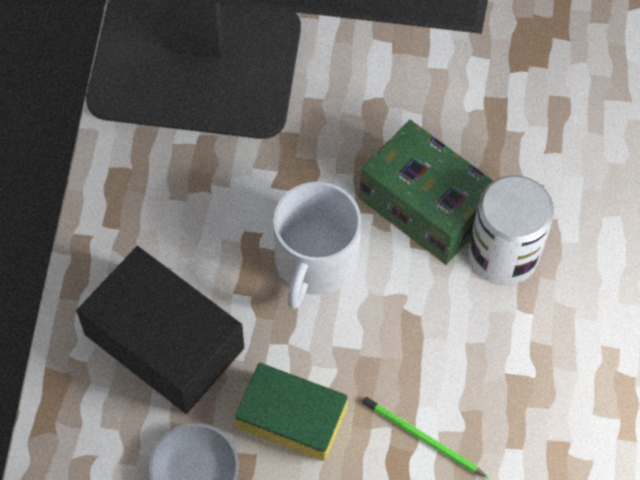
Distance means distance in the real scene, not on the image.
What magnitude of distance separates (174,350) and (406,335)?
0.24 m

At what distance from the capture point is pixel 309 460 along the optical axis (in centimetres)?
147.5

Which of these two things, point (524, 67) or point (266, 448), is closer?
point (266, 448)

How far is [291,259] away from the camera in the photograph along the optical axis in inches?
58.84

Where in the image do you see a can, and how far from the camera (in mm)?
(510, 229), 1464 mm

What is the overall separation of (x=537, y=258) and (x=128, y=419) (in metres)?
0.44

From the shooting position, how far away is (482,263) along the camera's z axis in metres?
1.53

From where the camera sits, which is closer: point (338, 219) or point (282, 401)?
point (282, 401)

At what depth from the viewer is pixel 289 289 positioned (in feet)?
4.87

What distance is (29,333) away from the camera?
2.22m

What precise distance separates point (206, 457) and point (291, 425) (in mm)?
91

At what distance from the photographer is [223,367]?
59.13 inches

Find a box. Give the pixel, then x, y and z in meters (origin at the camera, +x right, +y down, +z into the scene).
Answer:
(161, 329), at (-0.154, 0.087, 1.462)

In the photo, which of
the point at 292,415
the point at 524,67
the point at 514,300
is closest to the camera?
the point at 292,415

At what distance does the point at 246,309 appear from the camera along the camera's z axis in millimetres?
1544

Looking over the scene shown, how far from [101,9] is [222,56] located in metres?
0.86

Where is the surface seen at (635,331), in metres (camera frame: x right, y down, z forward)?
(0.322, 0.093, 1.537)

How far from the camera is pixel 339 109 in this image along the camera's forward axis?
64.89 inches

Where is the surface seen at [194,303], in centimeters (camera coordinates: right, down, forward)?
(-12.3, 6.2, 147.4)
